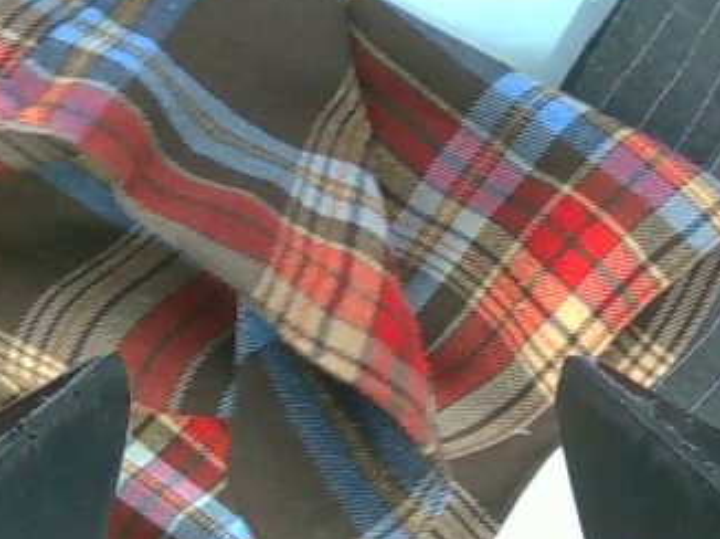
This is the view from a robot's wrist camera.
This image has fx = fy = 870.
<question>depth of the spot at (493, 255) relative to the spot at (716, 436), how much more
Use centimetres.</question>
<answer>Along the optical axis, the spot at (493, 255) is offset behind the spot at (716, 436) by 11.7 centimetres.</answer>
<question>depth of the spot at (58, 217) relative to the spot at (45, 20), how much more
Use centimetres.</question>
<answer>Along the optical axis, the spot at (58, 217) is offset behind the spot at (45, 20) by 3.9 centimetres.</answer>
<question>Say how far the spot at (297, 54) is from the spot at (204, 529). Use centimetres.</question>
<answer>Measured point to point, the spot at (297, 54) and the spot at (204, 529) are 12.9 centimetres apart.</answer>
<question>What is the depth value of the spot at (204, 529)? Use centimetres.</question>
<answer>From where the picture was taken, the spot at (204, 529) is about 23.4 centimetres away.</answer>
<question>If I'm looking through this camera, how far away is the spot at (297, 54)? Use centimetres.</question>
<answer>As far as I can tell, the spot at (297, 54) is 20.9 centimetres from the camera.</answer>
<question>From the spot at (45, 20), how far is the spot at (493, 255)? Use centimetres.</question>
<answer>The Euclidean distance from the spot at (45, 20) to the spot at (493, 255) measures 11.9 centimetres.</answer>
